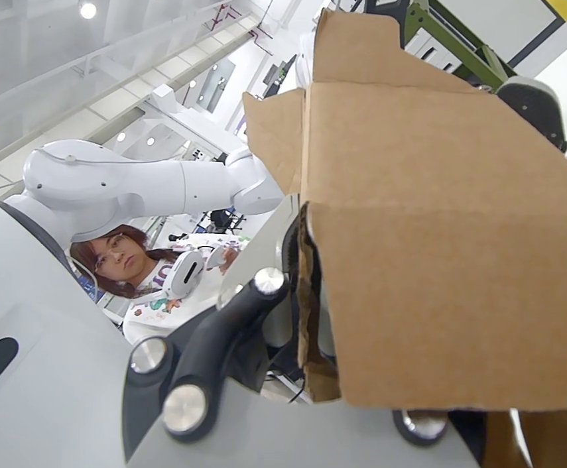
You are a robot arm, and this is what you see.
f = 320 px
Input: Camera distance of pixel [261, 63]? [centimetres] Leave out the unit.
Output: 594.4
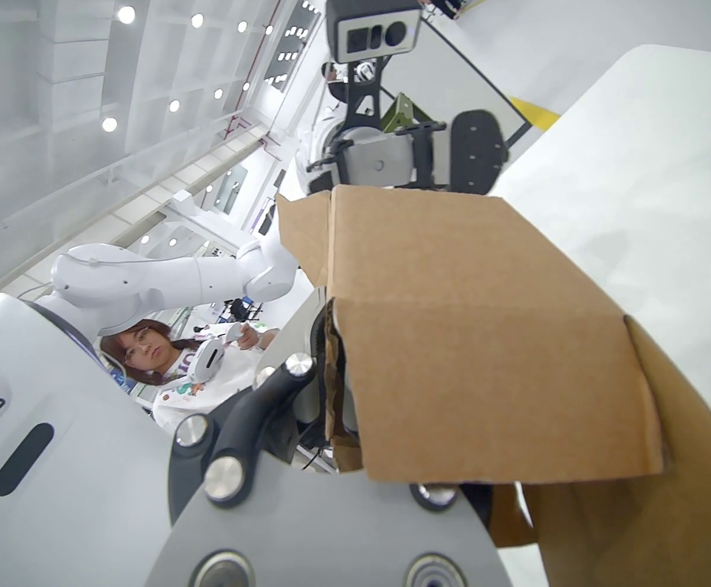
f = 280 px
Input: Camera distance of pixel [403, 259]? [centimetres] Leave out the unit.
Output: 8.9
